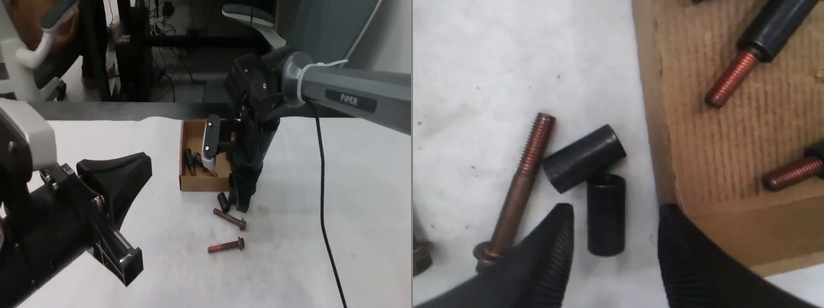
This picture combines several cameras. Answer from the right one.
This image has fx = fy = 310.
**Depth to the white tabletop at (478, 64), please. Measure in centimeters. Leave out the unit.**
14

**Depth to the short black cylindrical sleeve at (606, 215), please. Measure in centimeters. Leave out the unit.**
14

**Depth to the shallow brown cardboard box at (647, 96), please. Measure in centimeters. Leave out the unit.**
14

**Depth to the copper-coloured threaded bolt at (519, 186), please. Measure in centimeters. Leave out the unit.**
14

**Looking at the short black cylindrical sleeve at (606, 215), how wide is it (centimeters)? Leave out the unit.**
2

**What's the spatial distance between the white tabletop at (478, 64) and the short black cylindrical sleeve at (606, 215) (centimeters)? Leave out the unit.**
9

